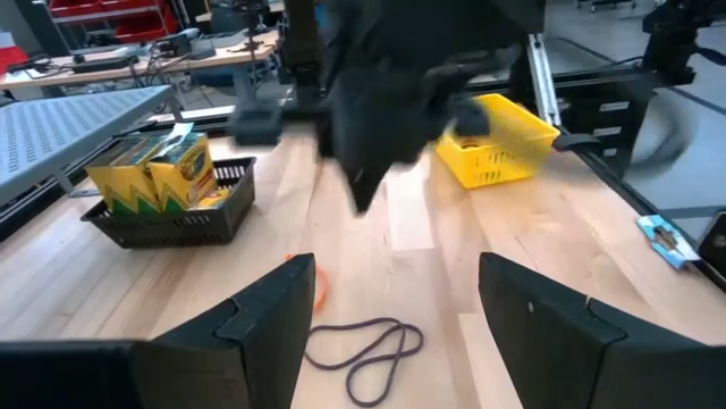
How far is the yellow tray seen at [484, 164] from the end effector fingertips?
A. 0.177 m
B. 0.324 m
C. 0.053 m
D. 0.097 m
B
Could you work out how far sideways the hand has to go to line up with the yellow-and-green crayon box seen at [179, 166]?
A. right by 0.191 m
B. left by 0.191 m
B
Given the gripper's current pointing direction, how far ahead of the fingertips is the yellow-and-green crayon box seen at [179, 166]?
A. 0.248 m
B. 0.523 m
A
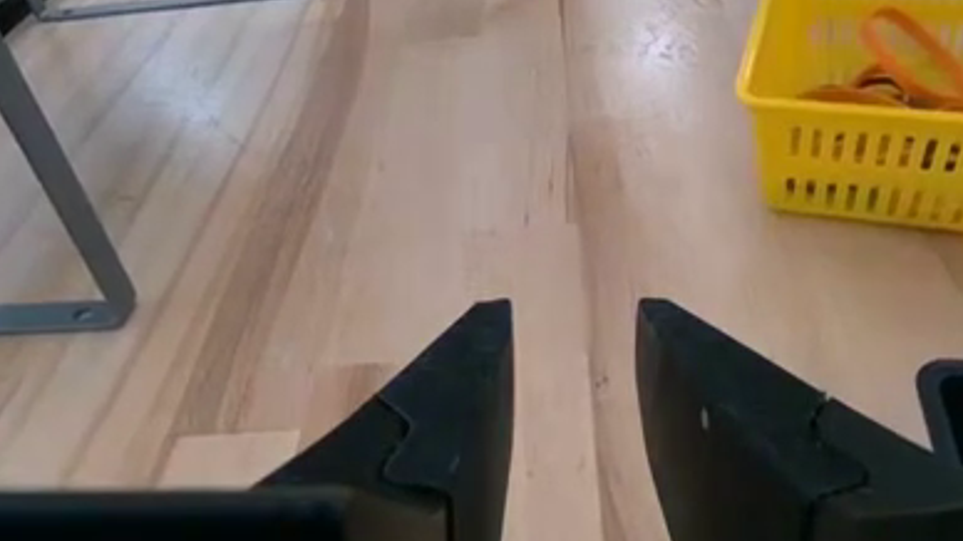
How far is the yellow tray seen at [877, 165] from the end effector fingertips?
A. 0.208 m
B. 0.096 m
A
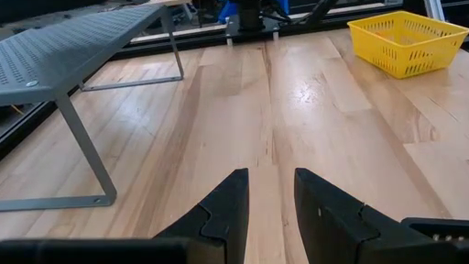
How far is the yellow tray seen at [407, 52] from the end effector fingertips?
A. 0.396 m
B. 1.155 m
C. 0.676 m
A
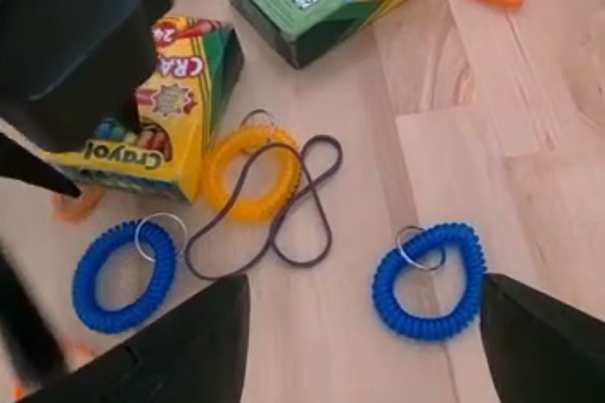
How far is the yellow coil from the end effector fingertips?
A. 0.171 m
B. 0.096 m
A
